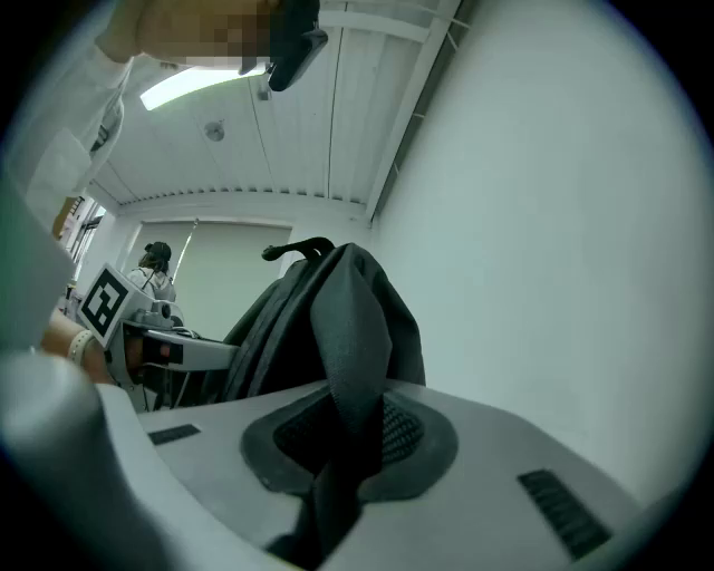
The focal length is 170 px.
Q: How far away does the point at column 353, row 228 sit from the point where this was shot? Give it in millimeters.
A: 2011 mm
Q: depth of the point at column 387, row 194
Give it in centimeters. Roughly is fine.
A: 170 cm
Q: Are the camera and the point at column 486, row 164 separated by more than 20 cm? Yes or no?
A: Yes
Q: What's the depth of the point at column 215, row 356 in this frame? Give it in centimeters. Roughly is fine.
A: 13 cm
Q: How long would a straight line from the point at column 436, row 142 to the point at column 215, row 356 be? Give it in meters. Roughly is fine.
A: 1.30 m
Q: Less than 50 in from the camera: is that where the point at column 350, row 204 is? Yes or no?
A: No
